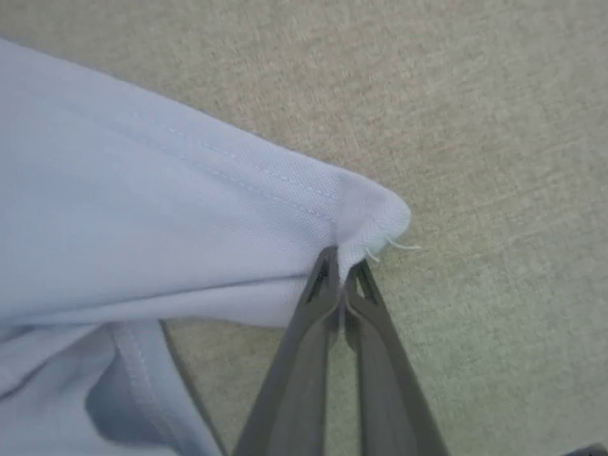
range point (558, 18) to the garment near (177, 215) = 13.8 centimetres
point (235, 276) depth from viewpoint = 10.2 centimetres
camera depth of the garment near (177, 215) = 10.2 centimetres
point (510, 36) distance from lens = 9.3 centimetres
